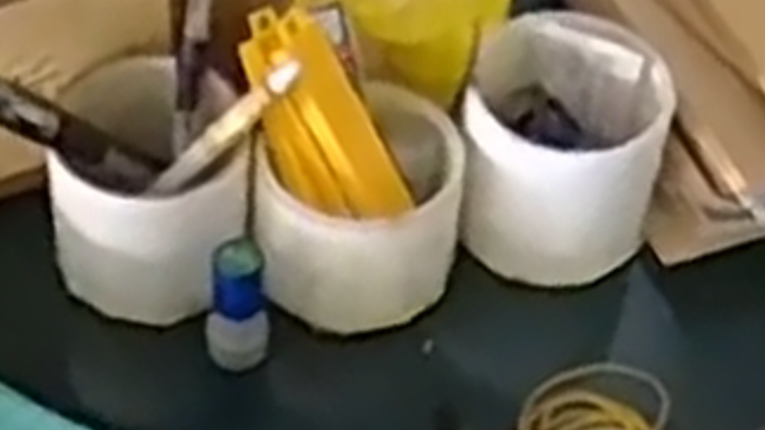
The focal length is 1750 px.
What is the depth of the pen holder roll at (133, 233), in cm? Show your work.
Edges: (147, 54), (147, 328)
True size: about 11.5 cm
Size in the image = 328 - 54 = 274 px
Depth = focal length * true size / size in the image = 1750 * 11.5 / 274 = 73.4 cm
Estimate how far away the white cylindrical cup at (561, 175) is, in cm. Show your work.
Edges: (564, 9), (564, 287)
True size: about 11.9 cm
Size in the image = 287 - 9 = 278 px
Depth = focal length * true size / size in the image = 1750 * 11.9 / 278 = 74.9 cm
